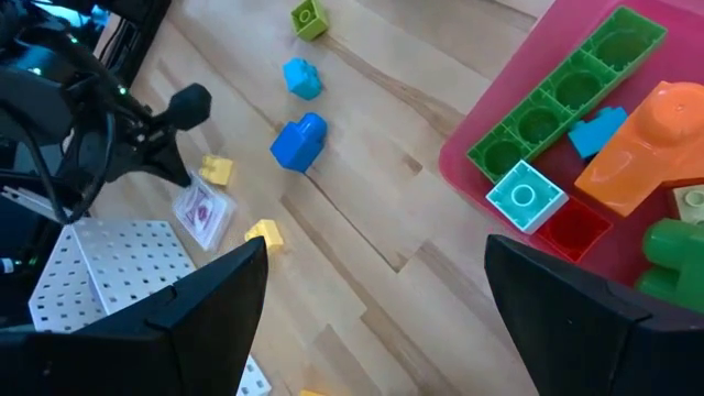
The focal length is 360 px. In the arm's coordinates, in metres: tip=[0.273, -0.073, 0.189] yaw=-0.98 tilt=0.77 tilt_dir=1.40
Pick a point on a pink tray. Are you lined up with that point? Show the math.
Pink tray: at (614, 259)
Spot straight below the gripper: (514, 251)
Gap right in the image ≈ 0.061 m
Gap up in the image ≈ -0.005 m
Image right, in the arm's axes = (cos(yaw), sin(yaw)) = (cos(-0.98), sin(-0.98)) = (0.557, -0.830)
Image up, in the arm's axes = (-sin(yaw), cos(yaw)) = (0.830, 0.557)
Move = gap right * image right + gap up * image up = 0.061 * (0.557, -0.830) + (-0.005) * (0.830, 0.557) = (0.030, -0.053) m
Target = tip + move = (0.273, -0.073) + (0.030, -0.053) = (0.303, -0.126) m
Length of the move = sqrt(0.030^2 + (-0.053)^2) = 0.061 m
Lined up (within 0.02 m)? 0.061 >= 0.02, so no
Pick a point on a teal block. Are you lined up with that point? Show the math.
Teal block: at (526, 197)
Spot straight below the gripper: (514, 251)
Gap right in the image ≈ 0.020 m
Gap up in the image ≈ 0.033 m
Image right, in the arm's axes = (cos(yaw), sin(yaw)) = (cos(-0.98), sin(-0.98)) = (0.557, -0.830)
Image up, in the arm's axes = (-sin(yaw), cos(yaw)) = (0.830, 0.557)
Move = gap right * image right + gap up * image up = 0.020 * (0.557, -0.830) + 0.033 * (0.830, 0.557) = (0.039, 0.002) m
Target = tip + move = (0.273, -0.073) + (0.039, 0.002) = (0.312, -0.071) m
Length of the move = sqrt(0.039^2 + 0.002^2) = 0.039 m
Lined up (within 0.02 m)? 0.039 >= 0.02, so no
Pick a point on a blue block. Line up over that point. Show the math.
Blue block: at (590, 135)
Spot straight below the gripper: (514, 251)
Gap right in the image ≈ 0.055 m
Gap up in the image ≈ 0.071 m
Image right, in the arm's axes = (cos(yaw), sin(yaw)) = (cos(-0.98), sin(-0.98)) = (0.557, -0.830)
Image up, in the arm's axes = (-sin(yaw), cos(yaw)) = (0.830, 0.557)
Move = gap right * image right + gap up * image up = 0.055 * (0.557, -0.830) + 0.071 * (0.830, 0.557) = (0.090, -0.006) m
Target = tip + move = (0.273, -0.073) + (0.090, -0.006) = (0.363, -0.079) m
Length of the move = sqrt(0.090^2 + (-0.006)^2) = 0.090 m
Lined up before moving (within 0.02 m)? 0.090 >= 0.02, so no
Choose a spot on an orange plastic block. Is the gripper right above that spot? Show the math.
Orange plastic block: at (658, 138)
Spot straight below the gripper: (514, 251)
Gap right in the image ≈ 0.081 m
Gap up in the image ≈ 0.053 m
Image right, in the arm's axes = (cos(yaw), sin(yaw)) = (cos(-0.98), sin(-0.98)) = (0.557, -0.830)
Image up, in the arm's axes = (-sin(yaw), cos(yaw)) = (0.830, 0.557)
Move = gap right * image right + gap up * image up = 0.081 * (0.557, -0.830) + 0.053 * (0.830, 0.557) = (0.089, -0.038) m
Target = tip + move = (0.273, -0.073) + (0.089, -0.038) = (0.362, -0.111) m
Length of the move = sqrt(0.089^2 + (-0.038)^2) = 0.097 m
Lined up (within 0.02 m)? 0.097 >= 0.02, so no
